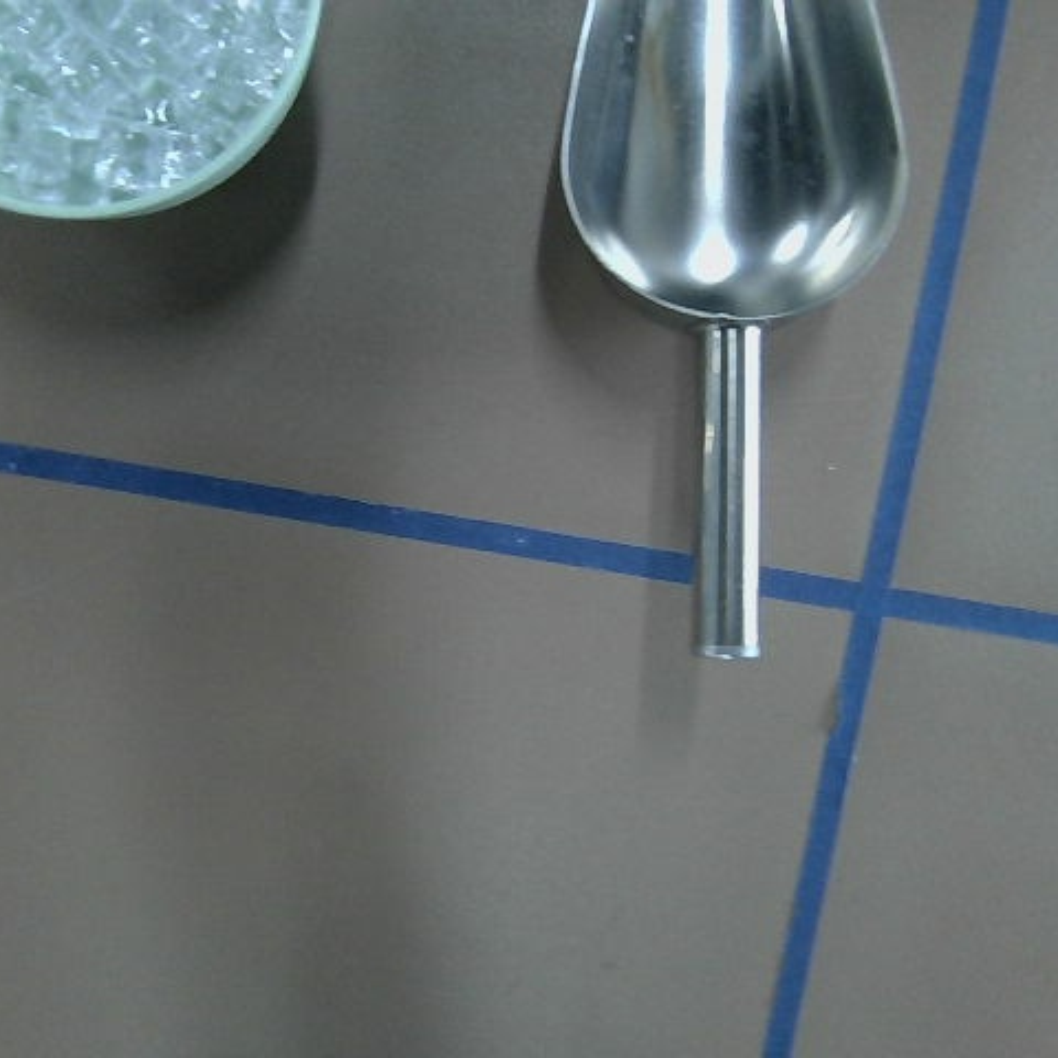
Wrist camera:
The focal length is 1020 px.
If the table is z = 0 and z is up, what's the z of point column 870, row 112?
Around 3.4 cm.
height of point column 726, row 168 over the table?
Around 2.3 cm.
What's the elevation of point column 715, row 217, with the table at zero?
Around 2.1 cm.
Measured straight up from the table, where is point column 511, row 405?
Around 0.0 cm.
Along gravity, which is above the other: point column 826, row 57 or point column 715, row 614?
Point column 715, row 614.
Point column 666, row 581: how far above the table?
Around 0.0 cm.
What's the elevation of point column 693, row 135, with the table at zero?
Around 2.4 cm.
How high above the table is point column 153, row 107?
Around 2.9 cm.
